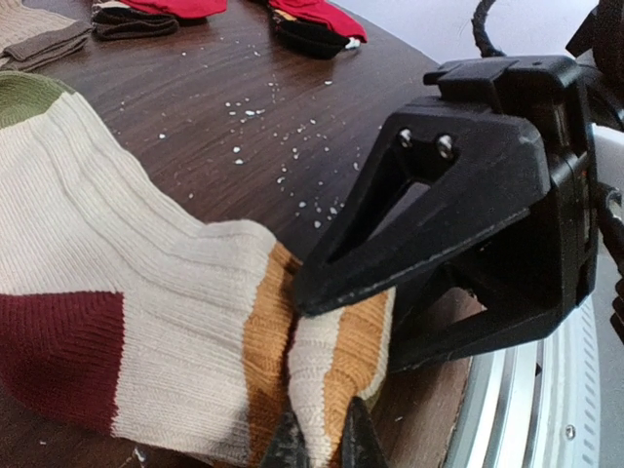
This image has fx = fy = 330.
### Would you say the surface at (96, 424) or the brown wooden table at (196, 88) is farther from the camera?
Farther: the brown wooden table at (196, 88)

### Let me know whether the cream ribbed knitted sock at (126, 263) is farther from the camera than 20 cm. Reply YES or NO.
NO

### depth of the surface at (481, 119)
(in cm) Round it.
7 cm, roughly.

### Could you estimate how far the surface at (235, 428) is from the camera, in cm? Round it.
Somewhere near 8 cm.

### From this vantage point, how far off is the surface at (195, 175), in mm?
I'd estimate 148 mm.

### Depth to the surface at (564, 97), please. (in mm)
It's roughly 67 mm from the lens.

